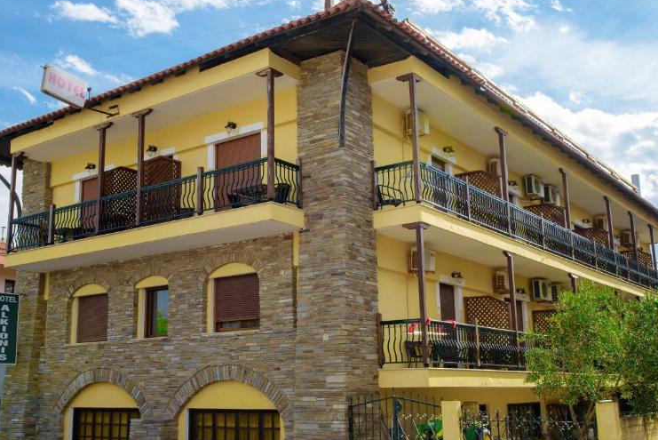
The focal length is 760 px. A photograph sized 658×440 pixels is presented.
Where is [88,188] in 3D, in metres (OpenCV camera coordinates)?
(-6.06, -0.78, 18.72)

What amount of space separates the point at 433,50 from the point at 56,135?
9240mm

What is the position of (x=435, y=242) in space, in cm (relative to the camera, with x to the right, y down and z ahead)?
(221, 46, 1592)

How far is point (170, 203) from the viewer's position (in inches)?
613

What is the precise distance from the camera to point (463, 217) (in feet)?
50.0

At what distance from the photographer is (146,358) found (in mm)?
15853

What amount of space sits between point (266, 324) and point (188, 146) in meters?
4.80

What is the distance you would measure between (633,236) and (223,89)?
16.1 metres

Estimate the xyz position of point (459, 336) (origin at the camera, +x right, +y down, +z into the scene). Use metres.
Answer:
(2.44, 2.18, 14.37)

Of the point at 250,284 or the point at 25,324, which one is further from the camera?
the point at 25,324

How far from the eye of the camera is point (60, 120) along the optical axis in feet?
58.2

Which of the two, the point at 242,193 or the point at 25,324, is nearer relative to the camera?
the point at 242,193

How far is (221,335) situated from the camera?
14751mm

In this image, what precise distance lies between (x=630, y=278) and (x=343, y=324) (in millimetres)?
14902

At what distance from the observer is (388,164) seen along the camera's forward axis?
14906 mm

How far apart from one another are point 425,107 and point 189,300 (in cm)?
650

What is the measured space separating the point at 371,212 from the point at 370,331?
89.1 inches

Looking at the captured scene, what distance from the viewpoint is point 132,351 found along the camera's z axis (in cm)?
1614

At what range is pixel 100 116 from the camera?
55.2 ft

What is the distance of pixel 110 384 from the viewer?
16.5 meters
